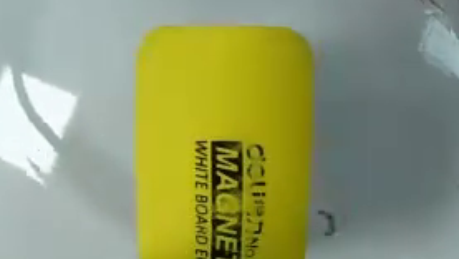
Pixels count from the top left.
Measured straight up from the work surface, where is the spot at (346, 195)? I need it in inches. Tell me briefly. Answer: Its height is 0.0 inches.
